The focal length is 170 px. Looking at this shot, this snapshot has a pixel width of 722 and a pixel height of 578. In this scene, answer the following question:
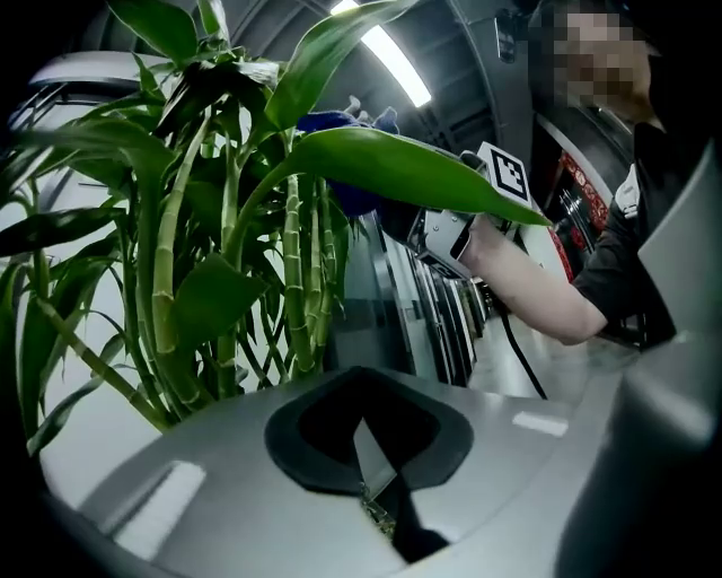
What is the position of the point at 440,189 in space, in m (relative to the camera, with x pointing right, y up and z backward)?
(0.049, 0.059, -0.090)

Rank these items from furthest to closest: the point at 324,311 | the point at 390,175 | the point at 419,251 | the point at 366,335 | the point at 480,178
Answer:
the point at 366,335
the point at 324,311
the point at 419,251
the point at 390,175
the point at 480,178

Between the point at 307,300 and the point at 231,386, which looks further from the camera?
the point at 307,300

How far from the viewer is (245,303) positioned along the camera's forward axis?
84mm

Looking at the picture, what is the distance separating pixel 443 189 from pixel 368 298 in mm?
1086

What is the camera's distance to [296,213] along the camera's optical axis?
0.146 meters

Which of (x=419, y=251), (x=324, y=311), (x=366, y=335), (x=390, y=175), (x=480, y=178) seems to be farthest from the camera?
(x=366, y=335)

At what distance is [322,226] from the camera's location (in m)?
0.252

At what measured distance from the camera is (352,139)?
0.090 metres

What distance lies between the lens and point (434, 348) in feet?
5.745

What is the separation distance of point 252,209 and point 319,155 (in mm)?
71

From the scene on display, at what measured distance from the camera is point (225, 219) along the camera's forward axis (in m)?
0.118

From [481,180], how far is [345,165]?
0.087 m

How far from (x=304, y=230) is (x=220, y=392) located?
224mm

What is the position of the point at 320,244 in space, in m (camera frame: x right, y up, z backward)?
(-0.059, 0.062, -0.245)

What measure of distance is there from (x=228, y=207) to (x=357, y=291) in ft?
3.230

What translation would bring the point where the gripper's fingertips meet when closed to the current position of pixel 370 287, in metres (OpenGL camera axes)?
(0.062, 0.045, -1.123)

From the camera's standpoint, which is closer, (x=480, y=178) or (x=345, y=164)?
(x=480, y=178)

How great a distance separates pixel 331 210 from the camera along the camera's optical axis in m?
0.283

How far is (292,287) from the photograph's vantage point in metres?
0.137

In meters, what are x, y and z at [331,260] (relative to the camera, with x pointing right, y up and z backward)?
(-0.042, 0.037, -0.238)

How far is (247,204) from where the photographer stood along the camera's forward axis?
0.389 ft

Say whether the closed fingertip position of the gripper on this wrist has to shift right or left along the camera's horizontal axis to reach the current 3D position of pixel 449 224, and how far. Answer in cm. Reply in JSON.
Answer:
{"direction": "right", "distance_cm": 7.9}

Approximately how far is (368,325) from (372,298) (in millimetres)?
217

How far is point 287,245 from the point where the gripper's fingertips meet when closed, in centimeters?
11.8

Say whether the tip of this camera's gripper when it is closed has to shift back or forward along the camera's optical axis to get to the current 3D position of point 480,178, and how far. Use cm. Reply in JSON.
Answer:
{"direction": "back", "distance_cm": 3.5}
